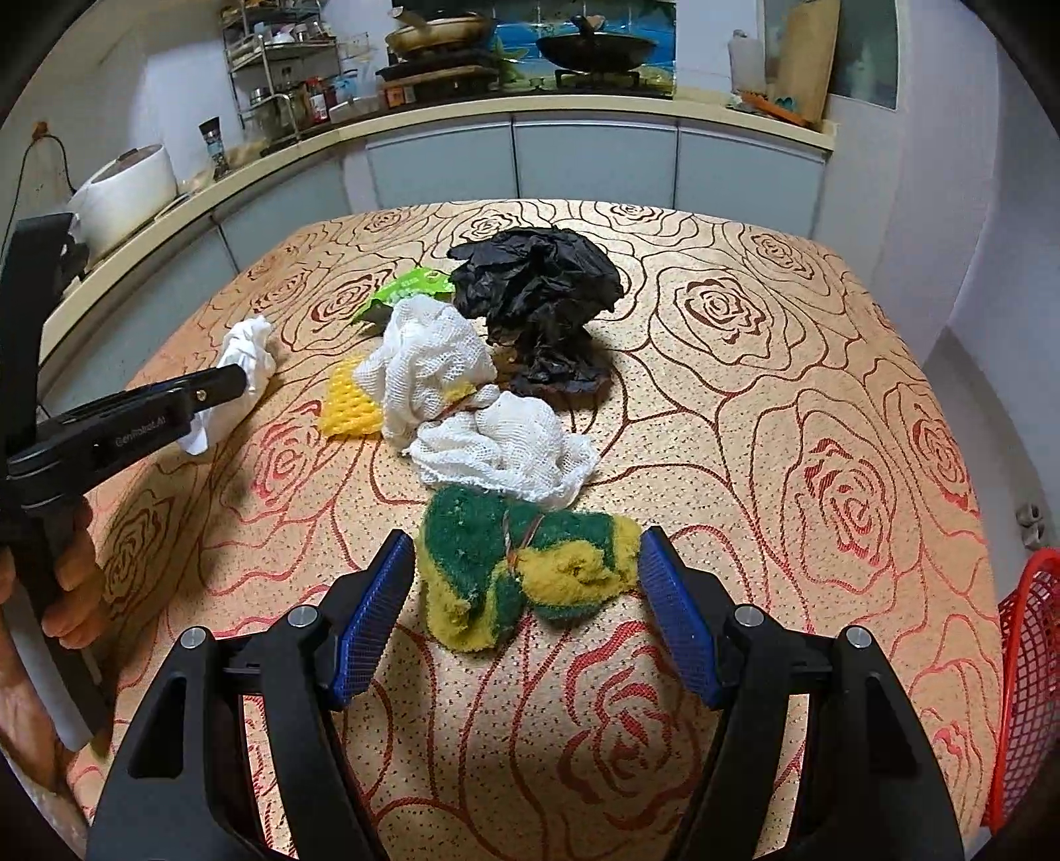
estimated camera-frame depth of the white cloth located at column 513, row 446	137 mm
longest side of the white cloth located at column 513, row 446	64 mm
